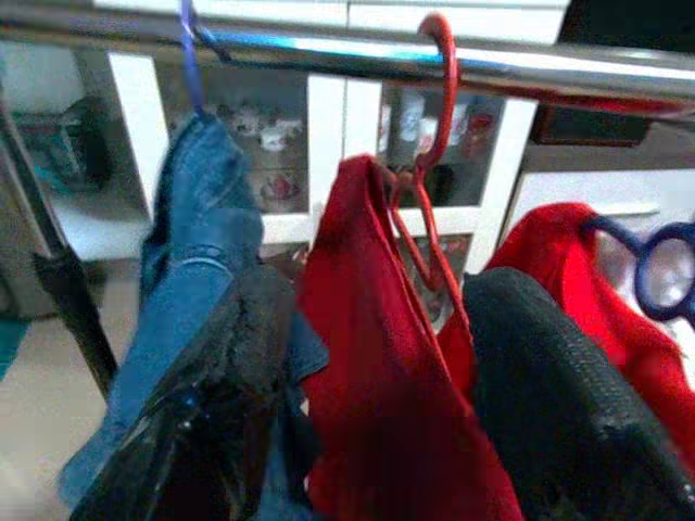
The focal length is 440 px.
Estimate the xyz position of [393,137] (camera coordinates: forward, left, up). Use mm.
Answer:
(840, -88, 223)

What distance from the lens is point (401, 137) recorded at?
2.760 ft

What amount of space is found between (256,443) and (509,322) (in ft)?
0.158

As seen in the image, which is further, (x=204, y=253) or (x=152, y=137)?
(x=152, y=137)

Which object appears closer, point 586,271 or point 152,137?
point 586,271

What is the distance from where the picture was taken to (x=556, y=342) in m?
0.069

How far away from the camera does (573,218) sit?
0.731 feet

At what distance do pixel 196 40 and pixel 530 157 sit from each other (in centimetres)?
81.5

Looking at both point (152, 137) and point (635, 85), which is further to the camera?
point (152, 137)

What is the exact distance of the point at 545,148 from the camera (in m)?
0.892

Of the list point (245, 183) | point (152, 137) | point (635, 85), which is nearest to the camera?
point (635, 85)

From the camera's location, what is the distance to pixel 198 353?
65 millimetres

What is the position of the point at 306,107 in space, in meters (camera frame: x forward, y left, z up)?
(0.750, 0.070, 0.250)

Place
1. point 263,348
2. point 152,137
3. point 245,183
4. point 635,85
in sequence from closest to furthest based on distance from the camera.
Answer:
point 263,348 < point 635,85 < point 245,183 < point 152,137

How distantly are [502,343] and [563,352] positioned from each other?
14 millimetres

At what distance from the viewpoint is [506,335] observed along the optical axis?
0.080 metres

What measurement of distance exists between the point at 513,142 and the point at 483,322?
821 mm

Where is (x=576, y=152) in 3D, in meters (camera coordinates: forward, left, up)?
(0.895, -0.469, 0.208)

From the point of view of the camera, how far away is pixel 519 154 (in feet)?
2.755

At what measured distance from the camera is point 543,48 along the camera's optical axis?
0.535 feet

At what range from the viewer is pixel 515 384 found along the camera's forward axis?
2.98 inches

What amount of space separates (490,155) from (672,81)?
715 millimetres

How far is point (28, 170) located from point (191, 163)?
7.92 inches
